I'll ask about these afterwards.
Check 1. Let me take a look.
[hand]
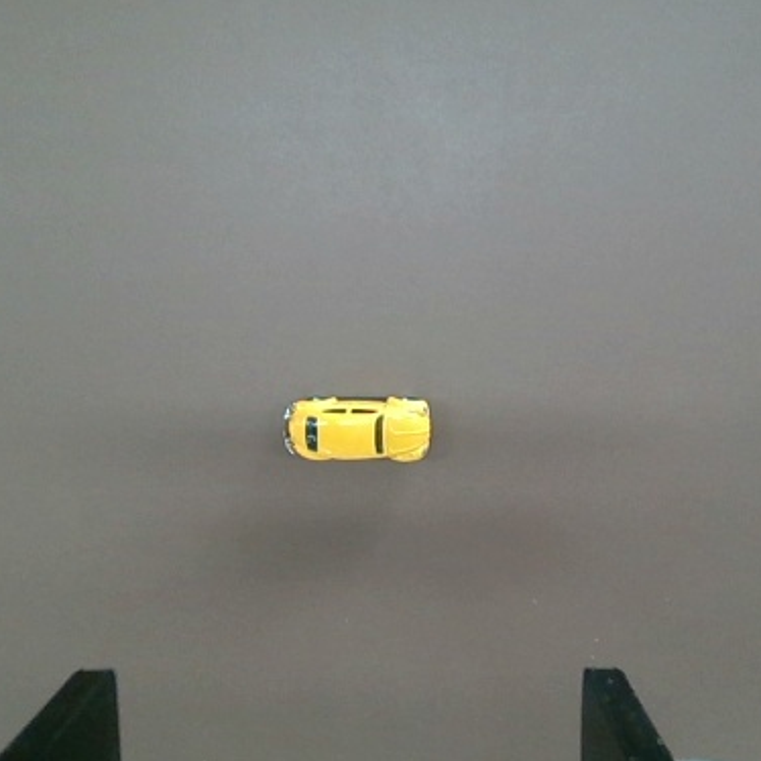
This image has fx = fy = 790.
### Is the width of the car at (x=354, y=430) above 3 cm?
Yes.

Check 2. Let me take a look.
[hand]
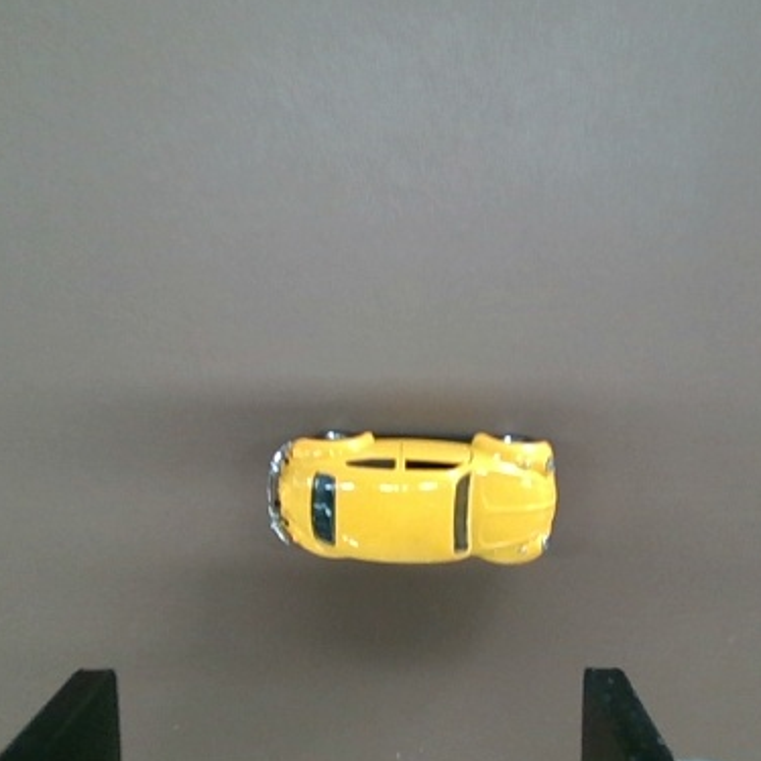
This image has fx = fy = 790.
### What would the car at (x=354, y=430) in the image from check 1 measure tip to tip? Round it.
Maybe 11 cm.

